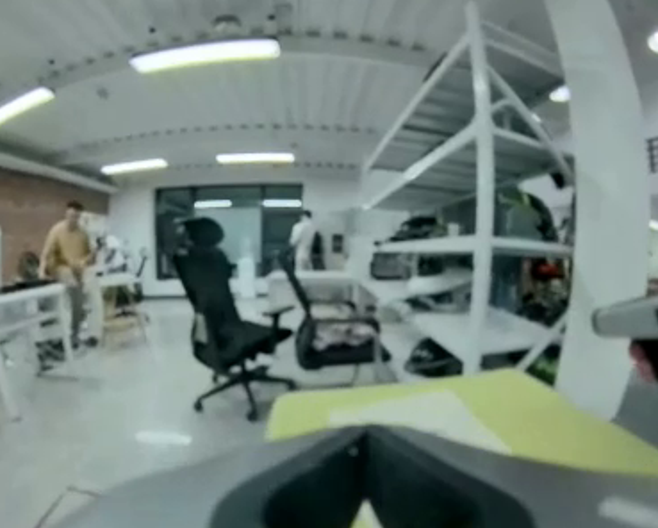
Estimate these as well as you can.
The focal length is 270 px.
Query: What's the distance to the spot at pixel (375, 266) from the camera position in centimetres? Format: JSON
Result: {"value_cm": 556}
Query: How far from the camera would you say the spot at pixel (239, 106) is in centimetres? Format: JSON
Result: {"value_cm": 331}
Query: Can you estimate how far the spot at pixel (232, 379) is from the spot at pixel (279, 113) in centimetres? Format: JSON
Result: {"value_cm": 344}
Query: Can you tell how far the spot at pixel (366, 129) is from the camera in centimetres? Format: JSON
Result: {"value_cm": 401}
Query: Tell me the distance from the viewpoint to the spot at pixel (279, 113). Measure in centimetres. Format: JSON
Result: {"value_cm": 357}
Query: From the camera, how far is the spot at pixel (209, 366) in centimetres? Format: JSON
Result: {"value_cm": 141}
